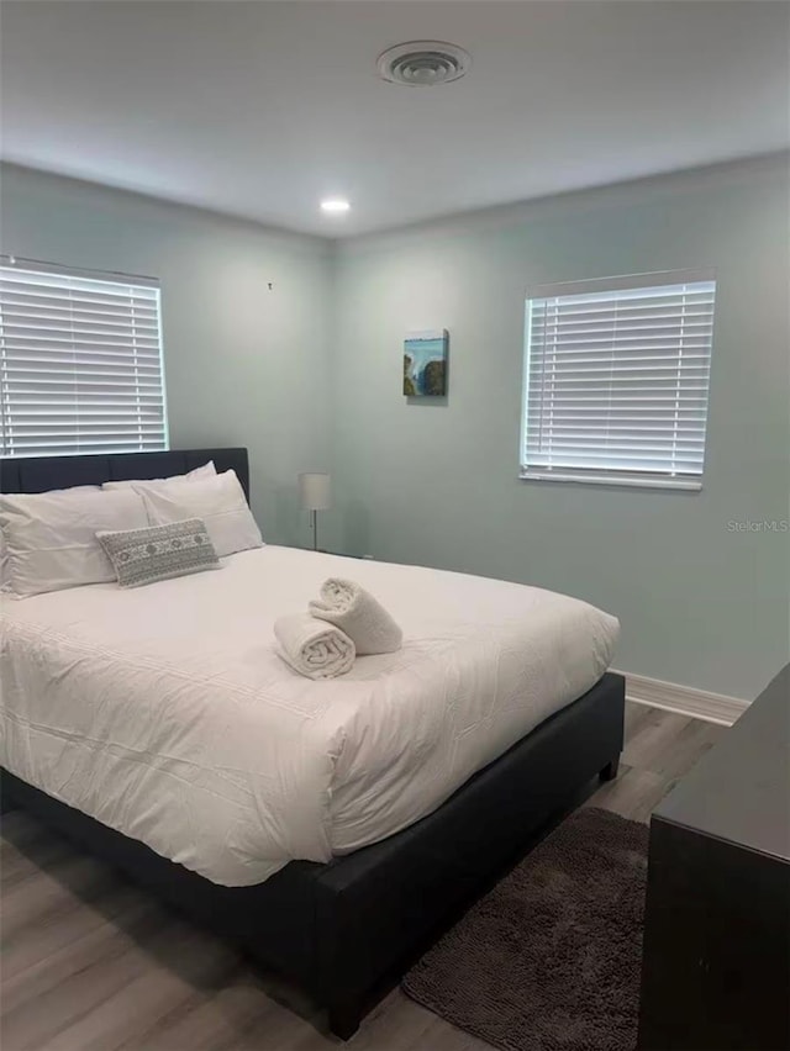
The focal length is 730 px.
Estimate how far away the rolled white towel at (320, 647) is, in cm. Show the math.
Edges: (275, 645), (355, 646)
True size ≈ 22.2 cm
Apparent size = √((355 − 275)² + (646 − 645)²) = 80 px
Depth = focal length × true size ÷ apparent size = 730 × 22.2 ÷ 80 = 202.6 cm
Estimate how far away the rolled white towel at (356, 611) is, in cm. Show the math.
Edges: (321, 584), (396, 650)
True size ≈ 29.3 cm
Apparent size = √((396 − 321)² + (650 − 584)²) = 100 px
Depth = focal length × true size ÷ apparent size = 730 × 29.3 ÷ 100 = 213.9 cm
